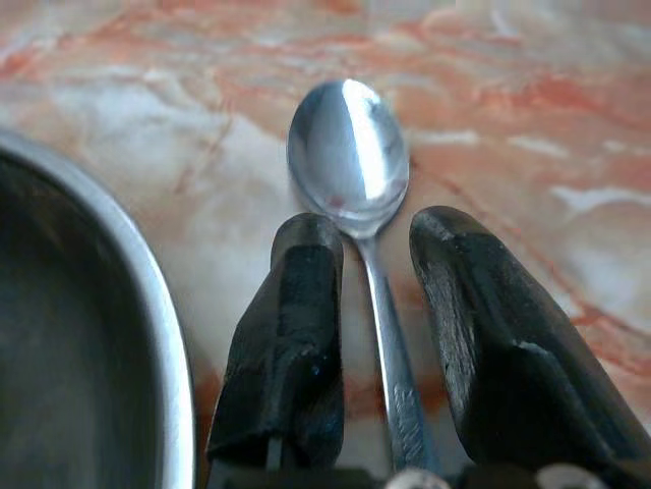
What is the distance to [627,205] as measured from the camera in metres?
0.14

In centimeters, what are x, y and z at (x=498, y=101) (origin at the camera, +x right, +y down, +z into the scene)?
(7.6, -6.1, 17.7)

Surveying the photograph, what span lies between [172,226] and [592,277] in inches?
5.15

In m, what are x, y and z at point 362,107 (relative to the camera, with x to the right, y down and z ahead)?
(0.013, -0.046, 0.141)

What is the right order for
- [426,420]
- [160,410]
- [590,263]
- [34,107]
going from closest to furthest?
[160,410] < [426,420] < [590,263] < [34,107]

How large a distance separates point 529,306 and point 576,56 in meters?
0.20

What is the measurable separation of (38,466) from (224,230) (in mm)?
73

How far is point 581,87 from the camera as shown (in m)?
0.19

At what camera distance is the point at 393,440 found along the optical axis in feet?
0.30

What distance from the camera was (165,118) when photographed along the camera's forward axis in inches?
6.41

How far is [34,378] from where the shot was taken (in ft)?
0.32

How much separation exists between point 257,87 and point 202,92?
0.02 meters

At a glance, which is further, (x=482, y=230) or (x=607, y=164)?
(x=607, y=164)

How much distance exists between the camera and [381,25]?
0.710ft

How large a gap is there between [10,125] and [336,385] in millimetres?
168

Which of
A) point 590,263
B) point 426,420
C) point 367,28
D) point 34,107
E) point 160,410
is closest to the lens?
point 160,410

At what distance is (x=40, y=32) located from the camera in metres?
0.20

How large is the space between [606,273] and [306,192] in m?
0.10

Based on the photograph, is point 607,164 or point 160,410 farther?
point 607,164

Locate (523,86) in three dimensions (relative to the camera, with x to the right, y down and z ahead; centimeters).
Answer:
(9.1, -7.1, 18.6)

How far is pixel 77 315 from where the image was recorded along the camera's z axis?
0.10 meters

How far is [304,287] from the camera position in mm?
71

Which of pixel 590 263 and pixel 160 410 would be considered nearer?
pixel 160 410
